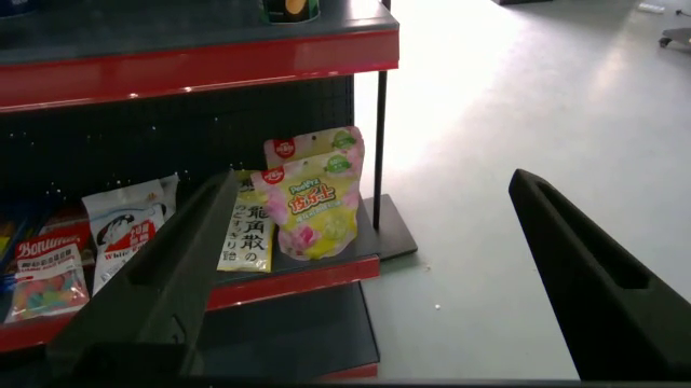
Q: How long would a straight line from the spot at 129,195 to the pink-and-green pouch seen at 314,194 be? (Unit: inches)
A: 15.8
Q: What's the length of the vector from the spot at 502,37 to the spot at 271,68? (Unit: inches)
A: 105.7
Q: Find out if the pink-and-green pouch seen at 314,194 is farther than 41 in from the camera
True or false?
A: false
